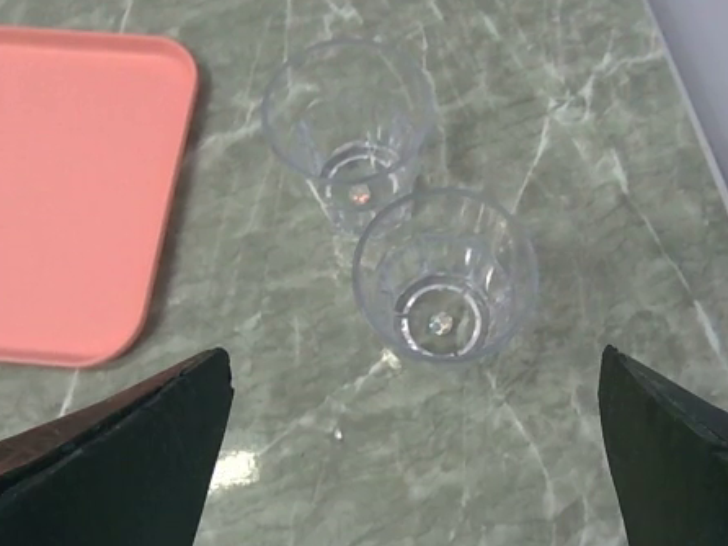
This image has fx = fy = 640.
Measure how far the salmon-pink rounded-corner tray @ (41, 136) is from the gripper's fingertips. 374 millimeters
